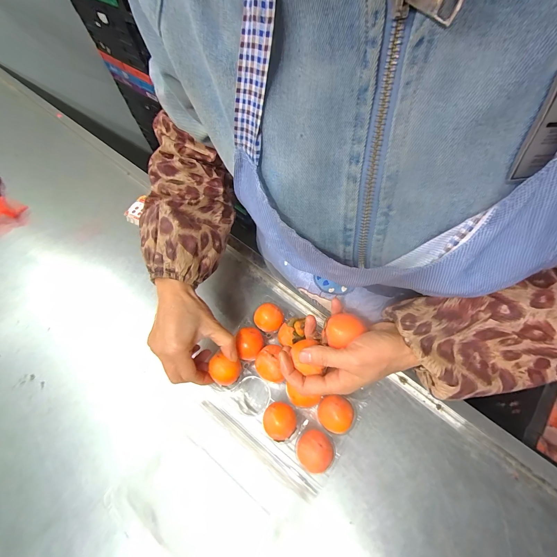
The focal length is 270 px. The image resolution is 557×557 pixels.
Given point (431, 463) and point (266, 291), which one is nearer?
point (431, 463)

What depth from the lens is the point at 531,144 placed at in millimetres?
128

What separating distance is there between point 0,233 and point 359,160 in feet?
2.35

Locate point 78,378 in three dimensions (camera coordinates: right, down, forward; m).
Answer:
(-0.283, 0.142, 0.380)

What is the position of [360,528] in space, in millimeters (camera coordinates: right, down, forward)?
(88, 269, 289)

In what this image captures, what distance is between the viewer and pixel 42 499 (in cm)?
31.3

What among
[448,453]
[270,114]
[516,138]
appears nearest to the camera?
[516,138]

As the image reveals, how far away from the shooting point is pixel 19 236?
0.53 meters

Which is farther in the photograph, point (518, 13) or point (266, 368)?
point (266, 368)

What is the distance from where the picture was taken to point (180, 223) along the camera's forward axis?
0.32 m

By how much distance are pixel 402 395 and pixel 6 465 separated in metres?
0.50

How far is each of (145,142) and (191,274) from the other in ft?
5.20

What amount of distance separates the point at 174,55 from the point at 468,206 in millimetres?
220

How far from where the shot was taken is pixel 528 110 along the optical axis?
0.390 ft

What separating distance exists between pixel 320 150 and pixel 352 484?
34.8 cm

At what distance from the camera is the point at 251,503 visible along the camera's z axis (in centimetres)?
31.0

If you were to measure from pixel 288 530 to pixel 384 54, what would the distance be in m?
0.42

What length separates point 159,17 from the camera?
0.598ft

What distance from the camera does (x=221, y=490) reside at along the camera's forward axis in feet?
1.04

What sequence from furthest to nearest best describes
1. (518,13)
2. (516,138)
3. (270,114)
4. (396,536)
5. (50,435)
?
(50,435), (396,536), (270,114), (516,138), (518,13)

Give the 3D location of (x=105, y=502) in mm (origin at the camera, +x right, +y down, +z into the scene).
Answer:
(-204, 264, 317)

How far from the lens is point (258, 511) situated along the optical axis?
1.003ft
